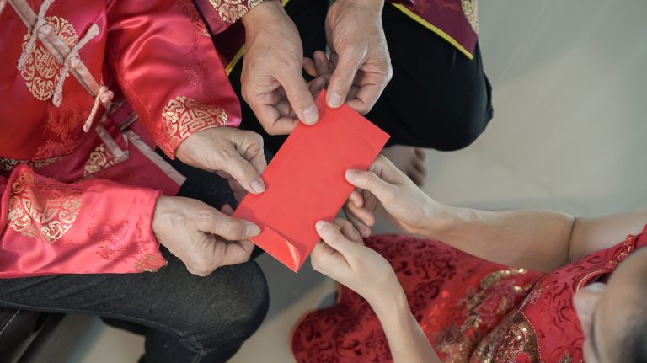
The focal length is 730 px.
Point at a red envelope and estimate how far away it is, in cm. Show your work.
Location: (309, 181)
Endpoints: (264, 248), (356, 112)
Size in pixels = sqrt((356 - 264)^2 + (248 - 112)^2) = 164 px
Actual size: about 16.5 cm
Distance from the camera = focal length * actual size / size in pixels = 730 * 16.5 / 164 = 73.4 cm
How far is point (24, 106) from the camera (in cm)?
69.7
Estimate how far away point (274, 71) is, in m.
0.754
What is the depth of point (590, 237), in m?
0.808
